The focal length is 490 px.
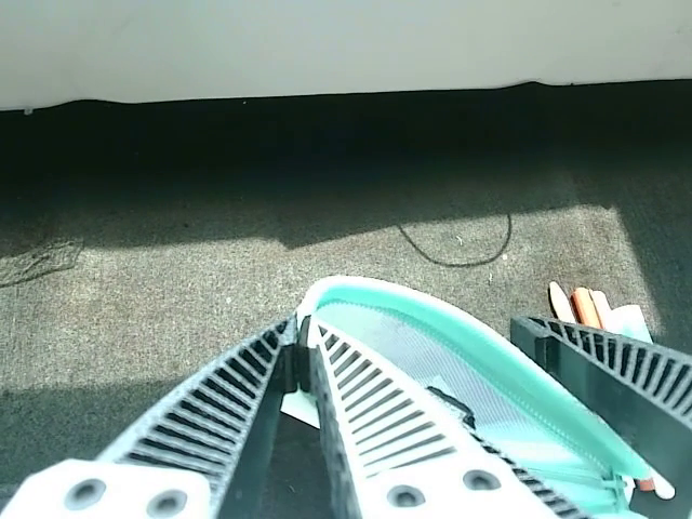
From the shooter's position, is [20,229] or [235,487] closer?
[235,487]

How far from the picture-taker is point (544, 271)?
321 millimetres

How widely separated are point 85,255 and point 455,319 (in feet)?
0.766

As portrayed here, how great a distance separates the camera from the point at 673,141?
35.3 centimetres

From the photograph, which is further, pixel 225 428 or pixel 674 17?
pixel 674 17

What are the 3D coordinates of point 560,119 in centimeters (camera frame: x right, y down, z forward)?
(16.6, -9.7, 36.3)

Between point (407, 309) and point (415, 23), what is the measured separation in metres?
0.228

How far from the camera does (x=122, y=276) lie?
300 mm

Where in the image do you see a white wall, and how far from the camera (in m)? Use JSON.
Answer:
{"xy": [325, 44], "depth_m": 0.321}

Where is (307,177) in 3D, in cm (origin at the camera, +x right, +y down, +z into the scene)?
(-1.9, -5.0, 33.5)

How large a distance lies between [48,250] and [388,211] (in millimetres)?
214

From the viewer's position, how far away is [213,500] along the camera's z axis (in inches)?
2.87

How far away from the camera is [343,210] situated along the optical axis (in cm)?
32.9

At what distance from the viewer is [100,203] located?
31.3 cm

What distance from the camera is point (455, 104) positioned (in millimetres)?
360

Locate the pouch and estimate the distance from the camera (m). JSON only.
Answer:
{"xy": [433, 346], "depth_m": 0.179}

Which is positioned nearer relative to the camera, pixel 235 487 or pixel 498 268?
pixel 235 487

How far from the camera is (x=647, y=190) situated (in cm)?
34.7

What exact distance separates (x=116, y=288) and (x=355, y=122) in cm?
19.2
